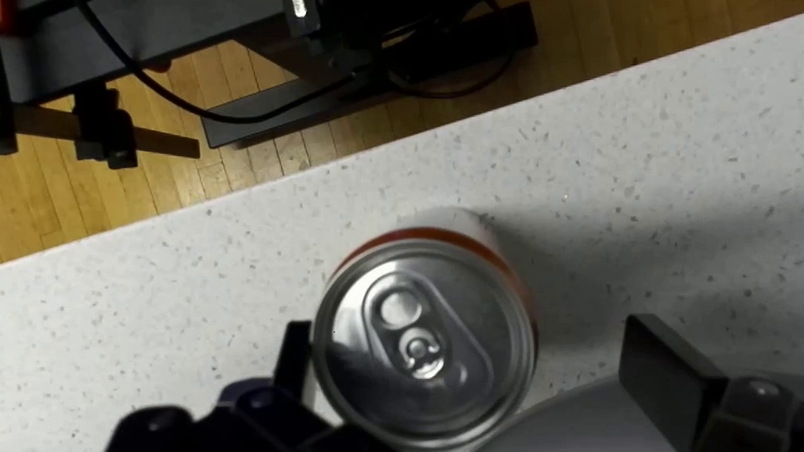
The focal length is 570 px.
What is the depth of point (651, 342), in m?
0.143
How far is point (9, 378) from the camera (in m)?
0.289
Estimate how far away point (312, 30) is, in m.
0.266
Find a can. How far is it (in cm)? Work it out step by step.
Pixel: (423, 339)
Endpoints: (325, 397), (521, 282)
Size in pixels = √((521 − 325)² + (397 − 282)²) = 227 px
Real size ≈ 5.6 cm
Distance = focal length × real size / size in pixels = 570 × 5.6 / 227 = 14.1 cm
